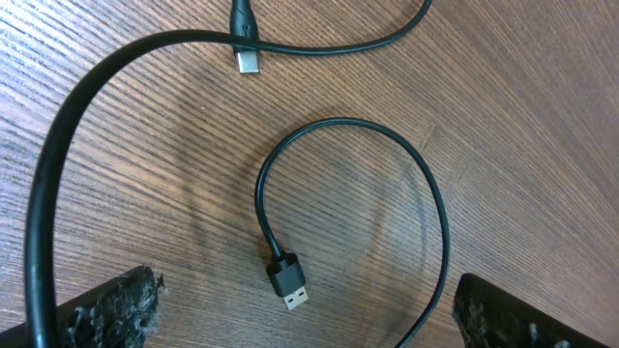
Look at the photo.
### How far is the plug at 284,271 from the end of the gripper fingers?
0.048 meters

